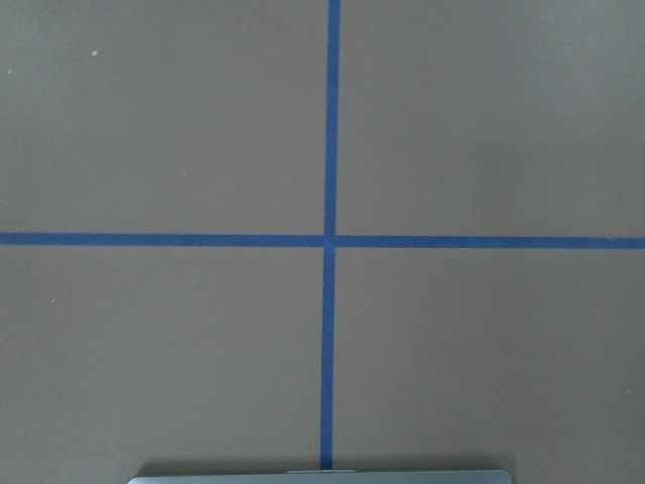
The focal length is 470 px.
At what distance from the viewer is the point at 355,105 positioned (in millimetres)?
393

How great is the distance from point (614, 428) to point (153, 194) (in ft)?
1.415

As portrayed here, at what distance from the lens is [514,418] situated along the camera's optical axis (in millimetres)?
389

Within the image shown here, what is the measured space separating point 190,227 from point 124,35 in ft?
0.556

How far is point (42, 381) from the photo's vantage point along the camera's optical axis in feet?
1.245

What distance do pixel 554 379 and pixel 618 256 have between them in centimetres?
11.7

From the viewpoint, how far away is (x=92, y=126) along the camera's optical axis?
1.268 feet

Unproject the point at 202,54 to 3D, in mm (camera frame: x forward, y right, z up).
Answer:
(390, -100, 158)

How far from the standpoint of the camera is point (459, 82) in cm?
39.6

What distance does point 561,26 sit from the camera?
400 mm

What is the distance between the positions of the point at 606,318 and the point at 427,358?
0.155 meters

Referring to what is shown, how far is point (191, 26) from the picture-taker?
39.1cm

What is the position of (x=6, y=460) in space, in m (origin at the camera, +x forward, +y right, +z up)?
(0.377, -0.256, -0.176)

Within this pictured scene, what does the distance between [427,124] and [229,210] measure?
0.181 meters

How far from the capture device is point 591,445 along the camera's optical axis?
0.390 metres

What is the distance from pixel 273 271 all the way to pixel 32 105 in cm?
24.2

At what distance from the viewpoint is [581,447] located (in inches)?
15.34

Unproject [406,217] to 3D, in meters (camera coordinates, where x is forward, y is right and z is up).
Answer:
(0.392, 0.070, 0.022)
